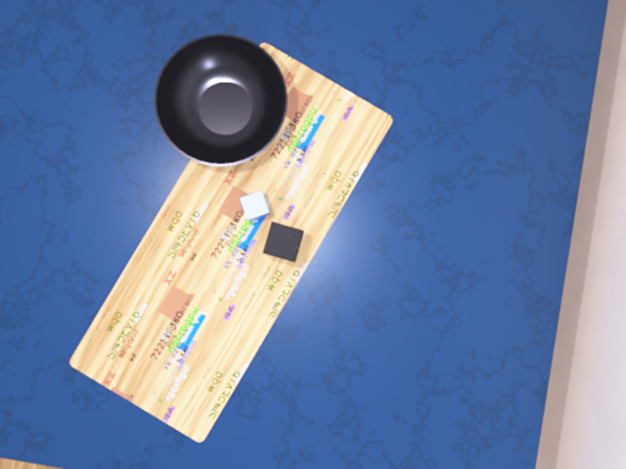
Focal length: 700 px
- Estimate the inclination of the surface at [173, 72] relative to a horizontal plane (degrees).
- 60°
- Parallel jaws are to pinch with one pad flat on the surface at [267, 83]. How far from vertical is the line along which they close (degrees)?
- 48°
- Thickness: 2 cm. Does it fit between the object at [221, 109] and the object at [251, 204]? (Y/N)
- Y
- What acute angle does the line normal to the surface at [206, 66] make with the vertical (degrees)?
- 41°
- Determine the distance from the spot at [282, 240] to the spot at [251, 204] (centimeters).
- 7 cm
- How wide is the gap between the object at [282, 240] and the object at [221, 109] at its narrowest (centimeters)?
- 9 cm
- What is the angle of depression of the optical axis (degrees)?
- 88°
